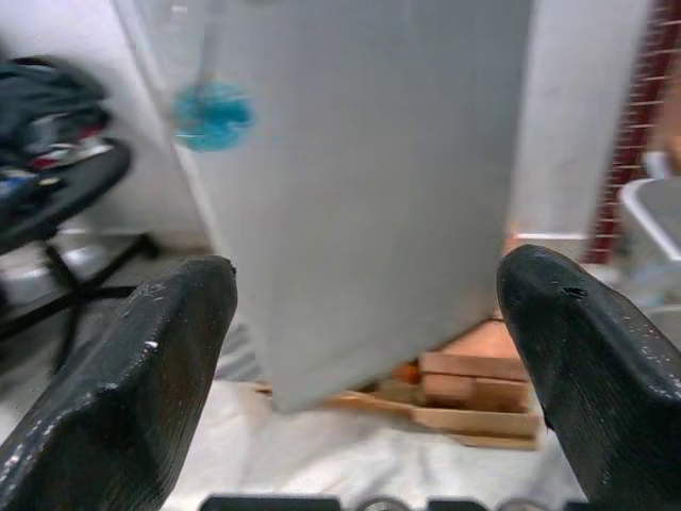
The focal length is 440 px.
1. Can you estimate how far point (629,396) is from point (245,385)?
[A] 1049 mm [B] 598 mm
A
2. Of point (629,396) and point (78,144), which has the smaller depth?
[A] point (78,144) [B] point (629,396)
B
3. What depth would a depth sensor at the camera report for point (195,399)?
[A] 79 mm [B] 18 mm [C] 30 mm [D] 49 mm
A
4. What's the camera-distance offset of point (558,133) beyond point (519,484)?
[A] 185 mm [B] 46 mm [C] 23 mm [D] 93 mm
A
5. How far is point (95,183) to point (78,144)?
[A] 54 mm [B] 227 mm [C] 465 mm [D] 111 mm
D
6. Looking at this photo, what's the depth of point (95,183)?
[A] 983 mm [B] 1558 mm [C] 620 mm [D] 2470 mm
A
